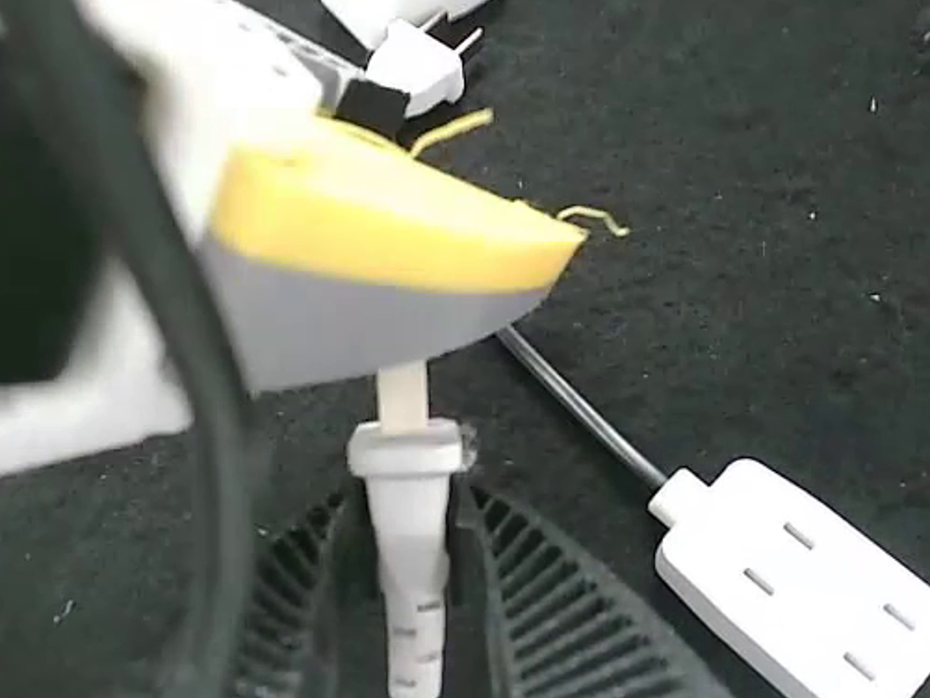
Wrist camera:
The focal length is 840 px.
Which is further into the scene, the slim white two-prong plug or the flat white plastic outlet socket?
Farther: the flat white plastic outlet socket
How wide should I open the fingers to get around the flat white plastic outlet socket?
I'd estimate 3.1 centimeters.
